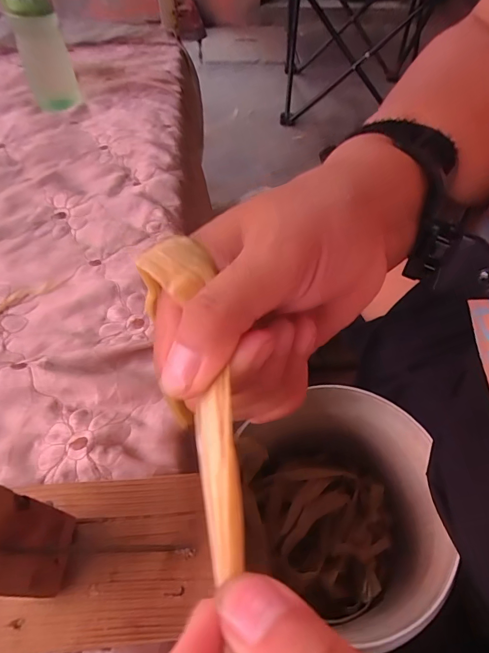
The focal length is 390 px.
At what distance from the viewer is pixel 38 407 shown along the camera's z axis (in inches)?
12.42

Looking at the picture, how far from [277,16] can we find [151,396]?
5.280 ft

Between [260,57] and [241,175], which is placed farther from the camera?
[260,57]

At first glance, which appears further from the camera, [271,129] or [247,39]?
[247,39]

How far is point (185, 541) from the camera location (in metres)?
0.225

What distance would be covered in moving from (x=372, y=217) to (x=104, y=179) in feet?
1.396

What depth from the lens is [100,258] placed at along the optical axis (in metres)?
0.415

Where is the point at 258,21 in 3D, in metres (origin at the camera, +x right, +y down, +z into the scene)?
(0.060, -1.089, 1.495)

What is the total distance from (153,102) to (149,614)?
63.2 cm

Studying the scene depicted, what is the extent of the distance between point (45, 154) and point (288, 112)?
2.973ft

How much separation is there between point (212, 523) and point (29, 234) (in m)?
0.429

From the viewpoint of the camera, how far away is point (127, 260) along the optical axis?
410 mm

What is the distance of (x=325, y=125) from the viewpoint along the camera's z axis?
116.9 centimetres

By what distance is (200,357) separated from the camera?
12.5 cm

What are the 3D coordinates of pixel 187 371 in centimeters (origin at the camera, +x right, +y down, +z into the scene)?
(-1.8, 1.5, 12.5)

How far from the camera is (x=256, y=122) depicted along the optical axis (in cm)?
124.0

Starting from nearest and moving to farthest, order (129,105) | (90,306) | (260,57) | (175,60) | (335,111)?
(90,306) < (129,105) < (175,60) < (335,111) < (260,57)

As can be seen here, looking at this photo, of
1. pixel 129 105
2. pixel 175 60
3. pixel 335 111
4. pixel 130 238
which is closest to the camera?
pixel 130 238

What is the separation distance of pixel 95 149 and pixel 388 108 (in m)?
0.415

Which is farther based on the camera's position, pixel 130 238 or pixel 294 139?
pixel 294 139

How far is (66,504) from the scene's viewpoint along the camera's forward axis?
23.8 centimetres

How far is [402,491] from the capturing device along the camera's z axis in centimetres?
48.3

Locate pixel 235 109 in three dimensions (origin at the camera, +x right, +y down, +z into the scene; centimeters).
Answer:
(-2.1, -65.8, 125.6)
